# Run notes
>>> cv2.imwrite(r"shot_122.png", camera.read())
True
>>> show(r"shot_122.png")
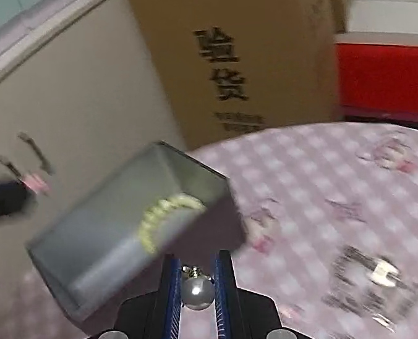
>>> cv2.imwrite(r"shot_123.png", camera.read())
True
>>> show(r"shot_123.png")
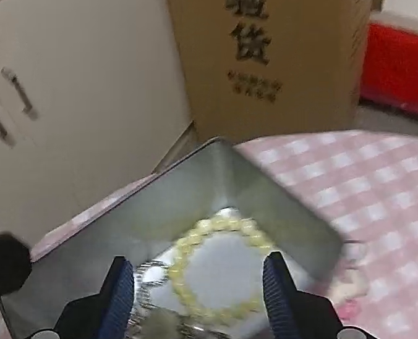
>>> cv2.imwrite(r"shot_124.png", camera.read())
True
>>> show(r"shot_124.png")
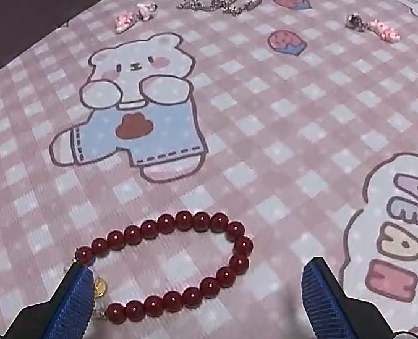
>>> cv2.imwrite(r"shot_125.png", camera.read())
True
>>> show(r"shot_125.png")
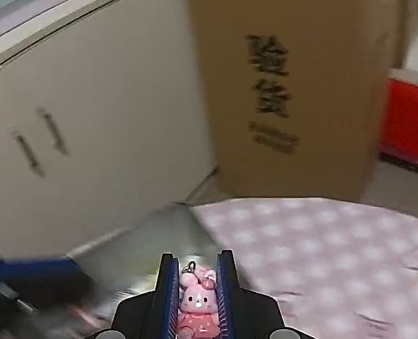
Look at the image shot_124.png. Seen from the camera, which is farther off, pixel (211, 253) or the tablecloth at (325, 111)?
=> tablecloth at (325, 111)
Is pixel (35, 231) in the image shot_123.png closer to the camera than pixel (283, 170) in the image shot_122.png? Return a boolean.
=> false
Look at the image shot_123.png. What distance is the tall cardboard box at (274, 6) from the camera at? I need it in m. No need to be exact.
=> 0.76
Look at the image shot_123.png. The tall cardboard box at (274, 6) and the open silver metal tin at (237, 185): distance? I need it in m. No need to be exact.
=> 0.66
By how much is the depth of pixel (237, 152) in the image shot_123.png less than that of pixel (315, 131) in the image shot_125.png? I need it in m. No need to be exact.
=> 0.73
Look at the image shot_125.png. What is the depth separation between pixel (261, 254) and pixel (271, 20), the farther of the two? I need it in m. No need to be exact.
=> 0.48
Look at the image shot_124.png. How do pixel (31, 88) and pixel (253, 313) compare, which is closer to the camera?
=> pixel (253, 313)
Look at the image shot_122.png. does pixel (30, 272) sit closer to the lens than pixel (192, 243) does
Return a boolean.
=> false
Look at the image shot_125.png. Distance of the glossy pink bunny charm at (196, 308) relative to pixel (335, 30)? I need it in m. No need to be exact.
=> 0.72
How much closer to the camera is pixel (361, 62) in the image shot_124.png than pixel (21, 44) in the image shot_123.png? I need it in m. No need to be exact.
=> 0.36
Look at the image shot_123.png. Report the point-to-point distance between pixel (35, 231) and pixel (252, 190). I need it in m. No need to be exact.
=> 0.70
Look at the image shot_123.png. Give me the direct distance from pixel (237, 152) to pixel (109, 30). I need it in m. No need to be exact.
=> 0.69
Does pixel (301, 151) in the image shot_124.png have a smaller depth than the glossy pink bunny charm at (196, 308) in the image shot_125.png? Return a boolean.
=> false
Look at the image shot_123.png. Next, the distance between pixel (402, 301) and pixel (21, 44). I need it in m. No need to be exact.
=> 0.67
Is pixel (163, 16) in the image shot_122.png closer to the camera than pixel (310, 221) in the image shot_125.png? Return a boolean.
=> false
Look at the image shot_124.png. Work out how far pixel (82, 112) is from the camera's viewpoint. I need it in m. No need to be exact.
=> 0.22
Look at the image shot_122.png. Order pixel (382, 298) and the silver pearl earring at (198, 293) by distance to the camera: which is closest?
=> silver pearl earring at (198, 293)
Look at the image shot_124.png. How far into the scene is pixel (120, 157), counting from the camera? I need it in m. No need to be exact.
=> 0.19
